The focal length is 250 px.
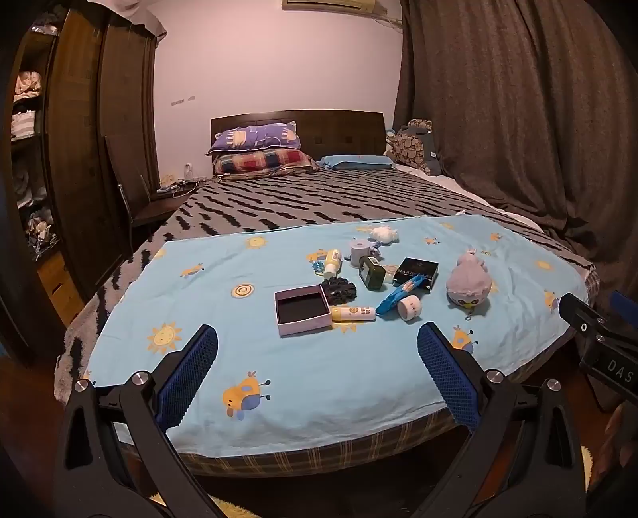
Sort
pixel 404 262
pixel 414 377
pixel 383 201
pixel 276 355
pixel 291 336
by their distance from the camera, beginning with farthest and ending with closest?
1. pixel 383 201
2. pixel 404 262
3. pixel 291 336
4. pixel 276 355
5. pixel 414 377

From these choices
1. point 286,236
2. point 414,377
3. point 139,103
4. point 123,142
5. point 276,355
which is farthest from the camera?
point 139,103

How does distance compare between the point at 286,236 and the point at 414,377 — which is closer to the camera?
the point at 414,377

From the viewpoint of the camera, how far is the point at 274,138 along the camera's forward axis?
1496mm

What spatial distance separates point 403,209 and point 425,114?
142.4 cm

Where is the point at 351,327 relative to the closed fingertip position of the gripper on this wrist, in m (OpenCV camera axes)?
(0.045, 0.066, 0.210)

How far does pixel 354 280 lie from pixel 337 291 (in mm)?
67

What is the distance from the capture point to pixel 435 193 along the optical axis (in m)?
1.123

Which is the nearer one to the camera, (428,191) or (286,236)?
(286,236)

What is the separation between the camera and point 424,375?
0.853ft

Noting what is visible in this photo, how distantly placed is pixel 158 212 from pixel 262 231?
988 mm

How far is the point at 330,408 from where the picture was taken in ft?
0.777

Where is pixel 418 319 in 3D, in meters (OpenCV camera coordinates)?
(0.147, 0.093, 0.339)

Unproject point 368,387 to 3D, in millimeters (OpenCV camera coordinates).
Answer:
(57, 152, 254)

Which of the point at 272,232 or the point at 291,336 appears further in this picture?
the point at 272,232

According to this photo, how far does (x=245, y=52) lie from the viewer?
143.4 centimetres

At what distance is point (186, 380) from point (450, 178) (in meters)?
1.759

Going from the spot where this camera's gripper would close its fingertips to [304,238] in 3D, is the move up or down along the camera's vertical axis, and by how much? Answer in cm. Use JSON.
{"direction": "up", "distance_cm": 8.1}

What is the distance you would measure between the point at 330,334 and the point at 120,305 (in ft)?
1.324

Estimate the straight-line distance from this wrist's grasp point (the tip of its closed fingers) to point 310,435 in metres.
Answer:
0.187

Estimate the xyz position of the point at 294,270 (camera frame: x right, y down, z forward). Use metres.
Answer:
(-0.050, 0.027, 0.487)

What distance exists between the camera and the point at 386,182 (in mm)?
1330

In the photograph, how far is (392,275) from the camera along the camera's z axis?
457 millimetres

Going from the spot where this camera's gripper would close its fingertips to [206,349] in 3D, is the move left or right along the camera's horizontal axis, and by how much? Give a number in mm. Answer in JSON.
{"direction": "left", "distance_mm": 50}

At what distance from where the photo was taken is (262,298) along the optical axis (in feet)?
1.336

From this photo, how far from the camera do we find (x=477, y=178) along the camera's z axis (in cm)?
117.1

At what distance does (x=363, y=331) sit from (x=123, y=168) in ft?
5.412
